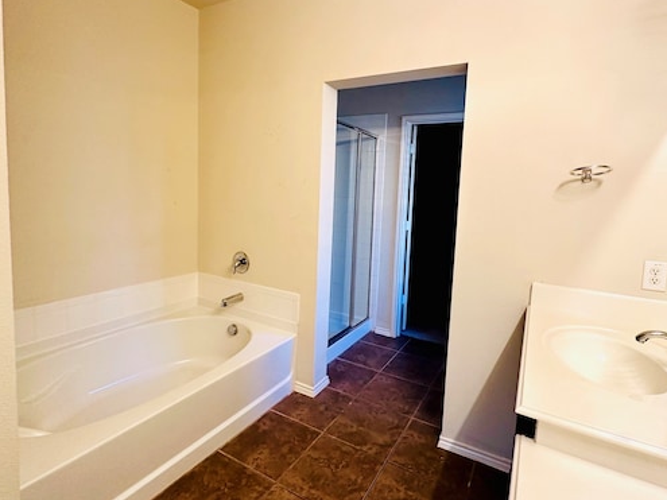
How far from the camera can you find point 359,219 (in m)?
3.11

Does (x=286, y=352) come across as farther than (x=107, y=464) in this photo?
Yes

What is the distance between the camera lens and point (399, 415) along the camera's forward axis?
7.09 ft

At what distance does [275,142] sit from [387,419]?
1849 millimetres

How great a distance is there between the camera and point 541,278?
4.98 feet

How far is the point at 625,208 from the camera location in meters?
1.32

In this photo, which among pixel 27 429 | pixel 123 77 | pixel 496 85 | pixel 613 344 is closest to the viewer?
pixel 613 344

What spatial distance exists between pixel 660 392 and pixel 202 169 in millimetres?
2714

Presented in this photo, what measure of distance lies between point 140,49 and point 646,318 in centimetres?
304

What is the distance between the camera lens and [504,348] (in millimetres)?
1664

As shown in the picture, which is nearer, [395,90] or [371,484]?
[371,484]

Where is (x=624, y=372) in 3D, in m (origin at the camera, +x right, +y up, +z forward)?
(1.05, -0.43, 1.20)

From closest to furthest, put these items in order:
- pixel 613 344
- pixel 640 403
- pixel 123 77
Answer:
pixel 640 403, pixel 613 344, pixel 123 77

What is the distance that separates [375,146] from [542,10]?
5.70 ft

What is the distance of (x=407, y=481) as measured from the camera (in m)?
1.69

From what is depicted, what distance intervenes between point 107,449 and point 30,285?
106 cm

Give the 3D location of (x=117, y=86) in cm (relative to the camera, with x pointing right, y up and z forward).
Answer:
(-130, 100, 208)

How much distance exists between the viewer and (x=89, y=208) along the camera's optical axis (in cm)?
209

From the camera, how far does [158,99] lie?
2280 millimetres

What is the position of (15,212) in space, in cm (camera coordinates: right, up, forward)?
(-158, 20, 180)

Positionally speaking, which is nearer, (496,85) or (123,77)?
(496,85)

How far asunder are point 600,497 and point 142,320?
2.47m

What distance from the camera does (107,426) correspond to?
147cm
